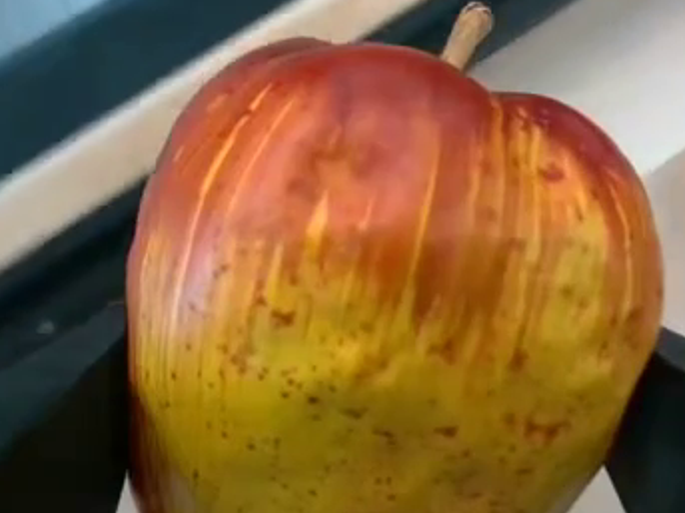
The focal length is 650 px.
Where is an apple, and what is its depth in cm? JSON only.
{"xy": [390, 304], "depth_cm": 6.7}
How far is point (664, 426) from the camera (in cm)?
8.1
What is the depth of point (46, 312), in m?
0.15
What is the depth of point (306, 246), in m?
0.07
